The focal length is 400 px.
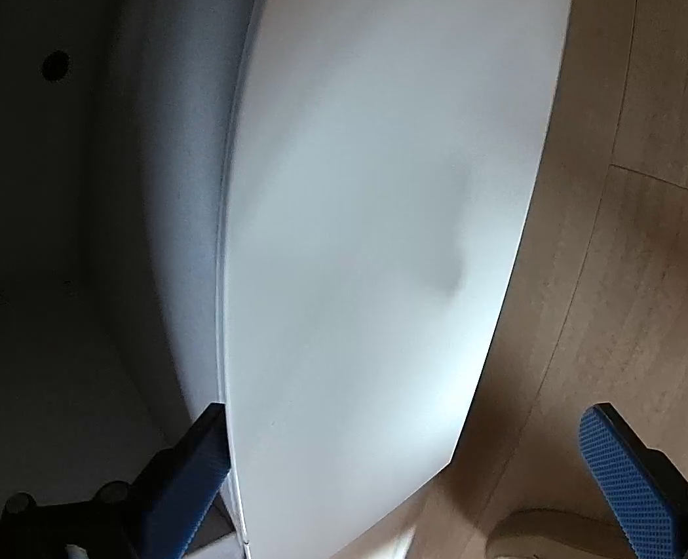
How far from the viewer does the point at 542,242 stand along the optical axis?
30.6 centimetres

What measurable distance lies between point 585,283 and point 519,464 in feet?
0.662

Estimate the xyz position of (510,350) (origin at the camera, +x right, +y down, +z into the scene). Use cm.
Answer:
(15.2, 6.7, 34.3)

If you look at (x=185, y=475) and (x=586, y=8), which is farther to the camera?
(x=586, y=8)

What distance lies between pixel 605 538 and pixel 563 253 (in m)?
0.283

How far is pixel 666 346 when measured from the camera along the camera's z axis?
23.6cm

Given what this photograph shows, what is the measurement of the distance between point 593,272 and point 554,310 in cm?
4.9

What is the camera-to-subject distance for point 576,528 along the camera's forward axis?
0.298 meters

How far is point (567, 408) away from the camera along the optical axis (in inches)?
12.11

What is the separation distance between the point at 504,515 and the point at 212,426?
16.33 inches

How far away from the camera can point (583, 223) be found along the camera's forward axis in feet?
0.907

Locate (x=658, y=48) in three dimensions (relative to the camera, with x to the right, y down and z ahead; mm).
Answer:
(231, -183, 197)

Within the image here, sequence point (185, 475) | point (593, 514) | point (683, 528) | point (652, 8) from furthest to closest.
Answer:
point (593, 514) > point (652, 8) > point (185, 475) > point (683, 528)

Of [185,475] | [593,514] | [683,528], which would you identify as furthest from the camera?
[593,514]

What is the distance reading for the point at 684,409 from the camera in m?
0.226

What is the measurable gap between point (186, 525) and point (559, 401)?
335mm

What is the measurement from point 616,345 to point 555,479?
158mm

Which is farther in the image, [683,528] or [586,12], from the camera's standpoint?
[586,12]

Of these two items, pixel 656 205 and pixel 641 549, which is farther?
pixel 656 205

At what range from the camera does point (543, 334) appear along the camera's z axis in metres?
0.318

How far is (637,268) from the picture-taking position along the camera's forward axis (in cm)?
24.8

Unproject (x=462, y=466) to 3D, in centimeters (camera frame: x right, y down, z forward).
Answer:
(12.8, 21.3, 40.6)

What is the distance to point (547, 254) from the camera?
304 millimetres
